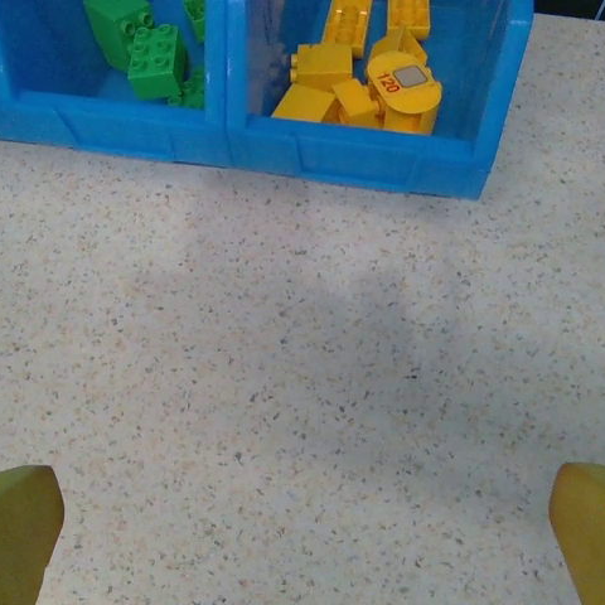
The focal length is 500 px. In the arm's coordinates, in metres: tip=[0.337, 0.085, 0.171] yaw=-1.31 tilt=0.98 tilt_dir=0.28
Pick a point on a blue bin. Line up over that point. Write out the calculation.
Blue bin: at (371, 163)
Where the gripper would land: (316, 550)
Offset right in the image ≈ 0.038 m
Offset up in the image ≈ 0.201 m
Image right, in the arm's axes = (cos(yaw), sin(yaw)) = (cos(-1.31), sin(-1.31)) = (0.258, -0.966)
Image up, in the arm's axes = (-sin(yaw), cos(yaw)) = (0.966, 0.258)
Move = offset right × image right + offset up × image up = 0.038 × (0.258, -0.966) + 0.201 × (0.966, 0.258) = (0.204, 0.015) m
New position = tip + move = (0.337, 0.085) + (0.204, 0.015) = (0.541, 0.100) m
Length of the move = √(0.204² + 0.015²) = 0.205 m
Lined up before moving (within 0.02 m)? 0.205 ≥ 0.02, so no
